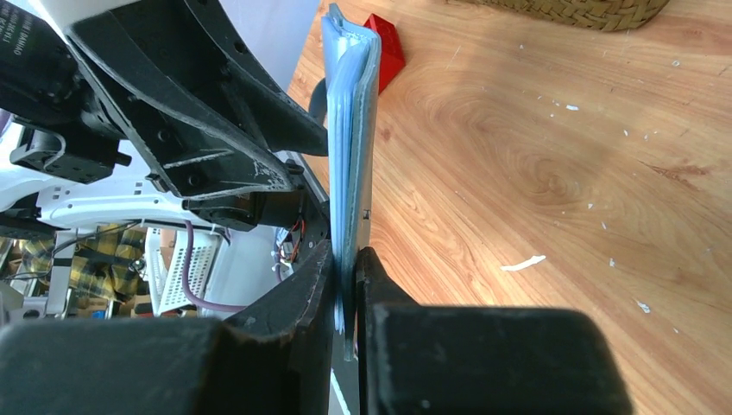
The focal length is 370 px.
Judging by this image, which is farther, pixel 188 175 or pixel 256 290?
pixel 256 290

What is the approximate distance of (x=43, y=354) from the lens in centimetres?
3.2

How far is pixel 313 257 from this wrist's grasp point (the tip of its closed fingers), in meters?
0.023

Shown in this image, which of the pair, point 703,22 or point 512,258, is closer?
point 703,22

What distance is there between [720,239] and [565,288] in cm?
7.6

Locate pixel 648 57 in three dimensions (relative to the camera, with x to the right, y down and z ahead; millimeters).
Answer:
(161, -83, 206)

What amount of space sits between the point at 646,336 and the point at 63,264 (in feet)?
3.019

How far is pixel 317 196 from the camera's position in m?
0.515

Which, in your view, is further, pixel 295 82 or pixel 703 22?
pixel 295 82

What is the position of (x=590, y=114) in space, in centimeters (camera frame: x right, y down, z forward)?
(14.1, -5.6, 22.7)

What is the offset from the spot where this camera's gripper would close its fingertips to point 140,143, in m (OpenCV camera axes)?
(-0.115, -0.052, 0.051)

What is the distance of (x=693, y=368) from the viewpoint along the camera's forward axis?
0.561 feet

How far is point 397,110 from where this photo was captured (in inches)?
15.46

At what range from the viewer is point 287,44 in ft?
2.236

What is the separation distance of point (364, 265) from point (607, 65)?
0.691 ft

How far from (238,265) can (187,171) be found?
579 millimetres

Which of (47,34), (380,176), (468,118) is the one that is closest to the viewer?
(47,34)

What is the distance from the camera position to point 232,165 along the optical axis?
20.3 centimetres

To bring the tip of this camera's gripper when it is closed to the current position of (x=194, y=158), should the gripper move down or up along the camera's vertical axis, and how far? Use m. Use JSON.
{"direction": "up", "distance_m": 0.044}

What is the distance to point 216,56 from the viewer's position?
0.676 ft

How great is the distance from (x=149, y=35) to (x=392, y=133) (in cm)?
24.9

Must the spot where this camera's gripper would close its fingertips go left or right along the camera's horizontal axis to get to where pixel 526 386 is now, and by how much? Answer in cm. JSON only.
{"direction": "right", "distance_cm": 1.9}

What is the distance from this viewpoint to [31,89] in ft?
0.739

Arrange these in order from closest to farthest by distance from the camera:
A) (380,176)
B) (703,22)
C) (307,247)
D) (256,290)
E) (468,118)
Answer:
(703,22)
(468,118)
(380,176)
(307,247)
(256,290)

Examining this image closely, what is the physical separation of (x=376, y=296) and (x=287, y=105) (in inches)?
5.74

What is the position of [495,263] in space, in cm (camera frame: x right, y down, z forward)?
(9.6, 4.2, 26.6)

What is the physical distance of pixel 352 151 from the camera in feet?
0.319
